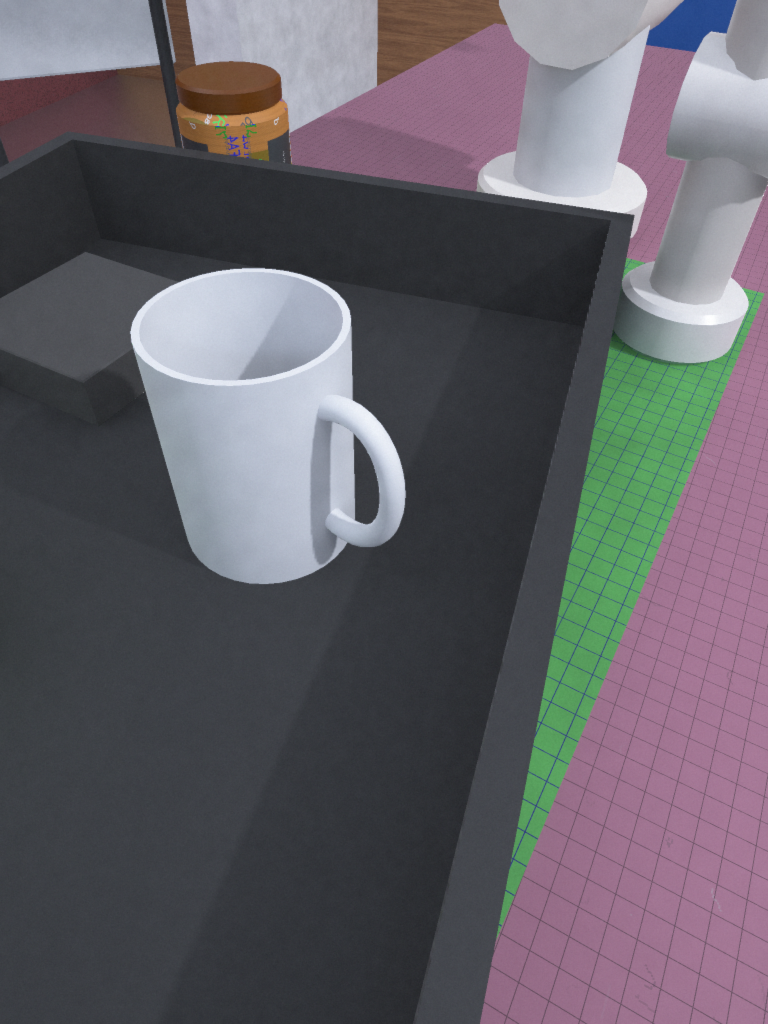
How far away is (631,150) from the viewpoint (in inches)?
27.75

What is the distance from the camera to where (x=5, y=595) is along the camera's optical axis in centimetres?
30.8

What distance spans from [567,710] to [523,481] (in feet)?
0.42

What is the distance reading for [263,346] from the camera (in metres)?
0.32

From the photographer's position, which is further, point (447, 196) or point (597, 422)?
point (447, 196)

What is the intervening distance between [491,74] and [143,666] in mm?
886

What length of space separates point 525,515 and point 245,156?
1.074 feet

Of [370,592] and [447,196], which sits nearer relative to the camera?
[370,592]

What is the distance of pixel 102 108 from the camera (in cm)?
331.7

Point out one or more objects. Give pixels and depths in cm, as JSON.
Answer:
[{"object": "mug", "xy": [264, 433], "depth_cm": 25.3}]

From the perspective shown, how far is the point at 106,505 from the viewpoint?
1.139 feet

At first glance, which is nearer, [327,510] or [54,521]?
[327,510]

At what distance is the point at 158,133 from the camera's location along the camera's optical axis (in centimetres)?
310.0

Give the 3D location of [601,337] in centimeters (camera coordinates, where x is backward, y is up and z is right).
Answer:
(-32.8, 8.2, 10.2)

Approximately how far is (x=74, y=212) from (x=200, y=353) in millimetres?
293

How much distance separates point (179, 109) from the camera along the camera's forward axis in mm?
482

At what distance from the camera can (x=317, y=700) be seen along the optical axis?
276mm

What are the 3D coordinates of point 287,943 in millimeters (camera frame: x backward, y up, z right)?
(-218, -135, -30)
